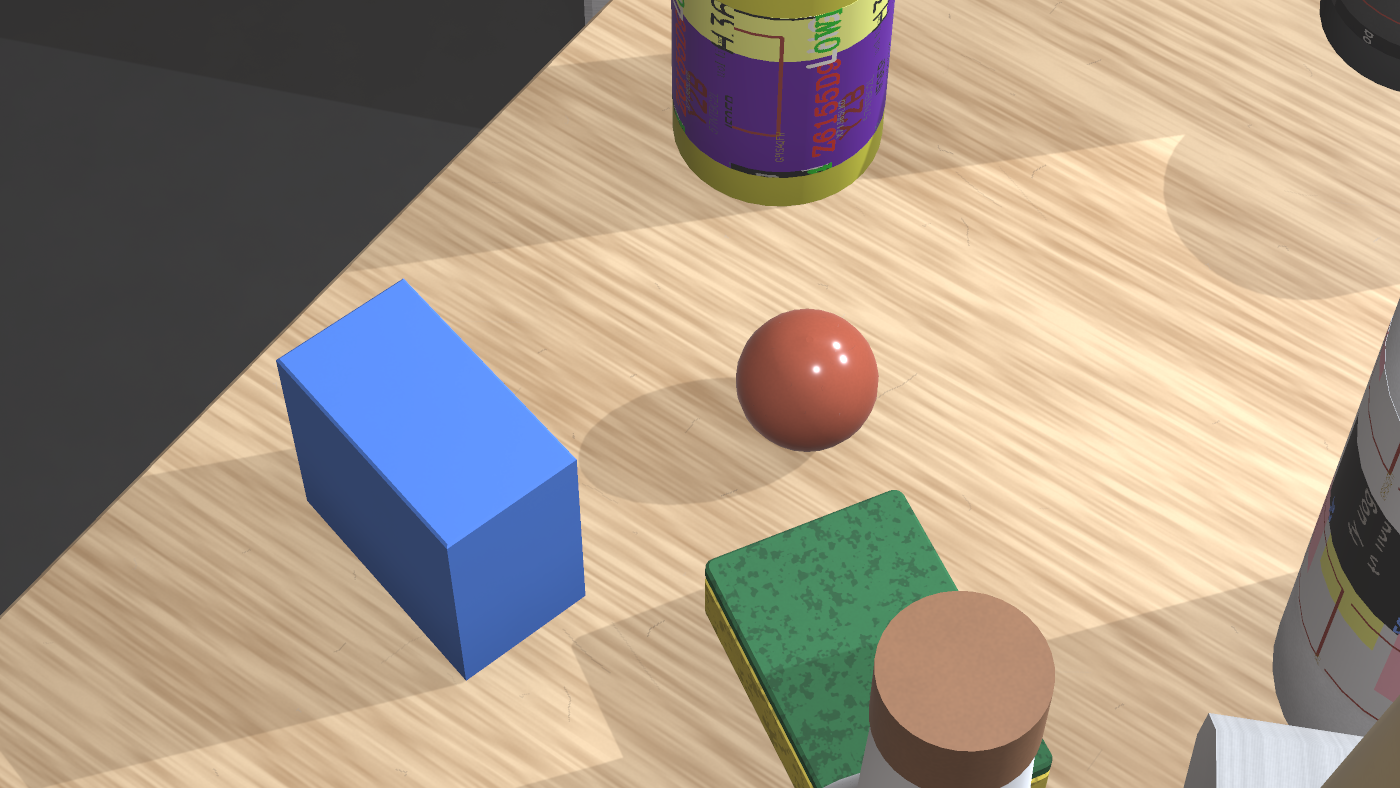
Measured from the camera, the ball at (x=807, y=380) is 32 in away.
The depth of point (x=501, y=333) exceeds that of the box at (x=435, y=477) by 5 in.
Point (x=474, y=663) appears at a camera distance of 31 in.
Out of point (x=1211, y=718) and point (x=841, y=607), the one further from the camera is point (x=841, y=607).
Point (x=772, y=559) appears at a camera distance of 31 in.
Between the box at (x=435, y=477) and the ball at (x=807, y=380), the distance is 5 in.
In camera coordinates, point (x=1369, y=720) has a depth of 29 in.
